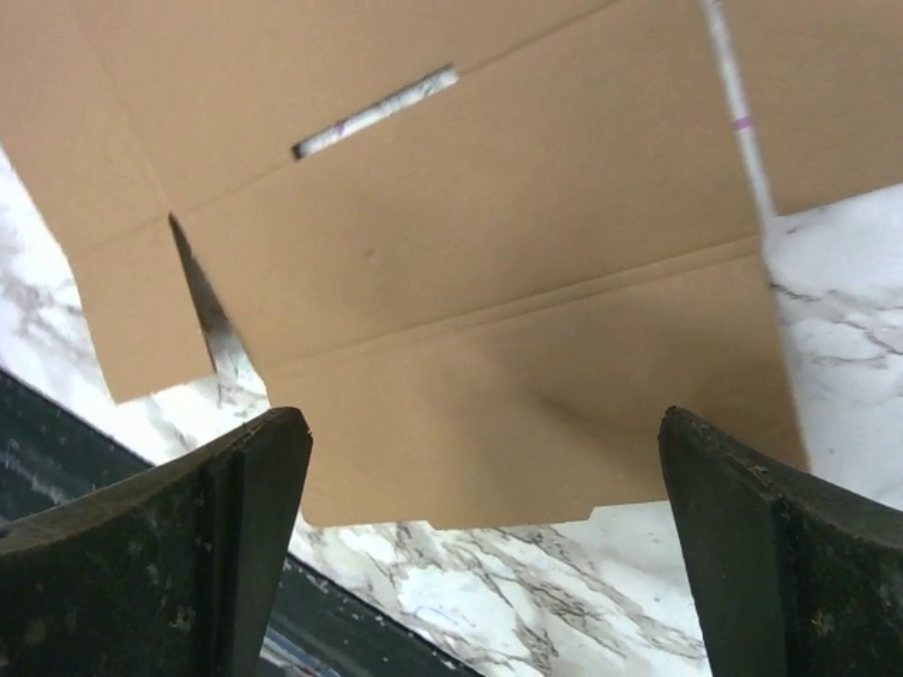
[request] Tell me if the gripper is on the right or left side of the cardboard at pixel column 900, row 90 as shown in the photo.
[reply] Left
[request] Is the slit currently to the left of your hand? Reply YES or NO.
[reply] YES
